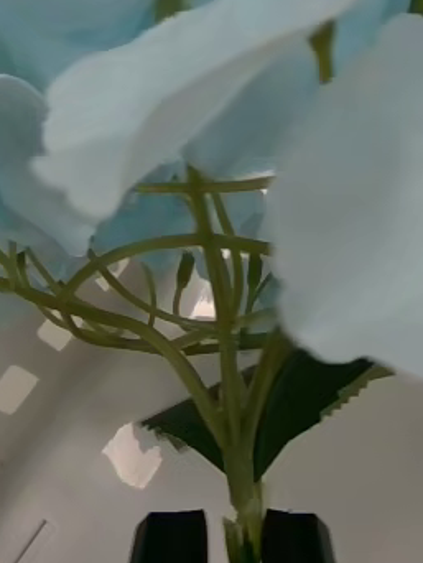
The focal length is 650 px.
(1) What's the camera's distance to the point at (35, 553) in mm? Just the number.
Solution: 217
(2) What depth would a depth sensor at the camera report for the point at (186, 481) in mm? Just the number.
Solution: 219
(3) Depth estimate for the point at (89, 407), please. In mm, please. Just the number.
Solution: 228
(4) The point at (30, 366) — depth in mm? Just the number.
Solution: 212
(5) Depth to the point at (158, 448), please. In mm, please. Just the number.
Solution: 224
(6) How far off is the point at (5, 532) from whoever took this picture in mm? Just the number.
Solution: 220
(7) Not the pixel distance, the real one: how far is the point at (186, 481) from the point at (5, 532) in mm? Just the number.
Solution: 60
